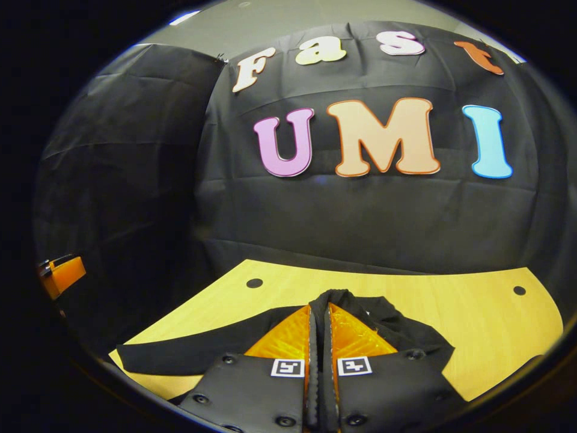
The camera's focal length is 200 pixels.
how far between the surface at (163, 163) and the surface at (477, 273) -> 137.9 cm
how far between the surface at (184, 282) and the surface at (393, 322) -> 113.1 cm
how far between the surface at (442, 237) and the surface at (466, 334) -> 40.4 cm
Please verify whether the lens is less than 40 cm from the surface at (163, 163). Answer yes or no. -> no
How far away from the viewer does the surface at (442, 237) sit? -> 52.8 cm
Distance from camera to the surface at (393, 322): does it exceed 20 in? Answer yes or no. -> no
